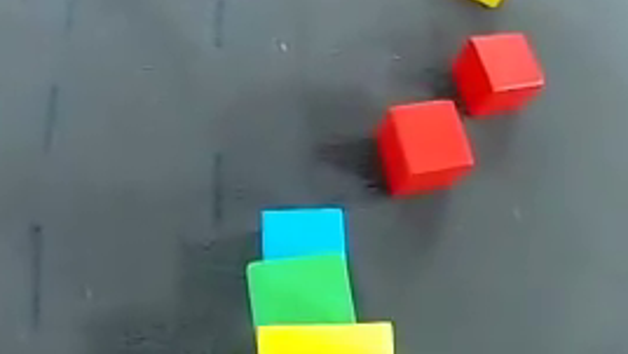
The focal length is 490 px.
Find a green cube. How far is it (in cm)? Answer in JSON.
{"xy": [294, 291], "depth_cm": 14.5}
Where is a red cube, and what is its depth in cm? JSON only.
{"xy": [497, 71], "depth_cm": 21.6}
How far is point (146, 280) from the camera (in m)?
0.197
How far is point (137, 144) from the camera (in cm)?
21.5
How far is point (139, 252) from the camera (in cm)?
20.0
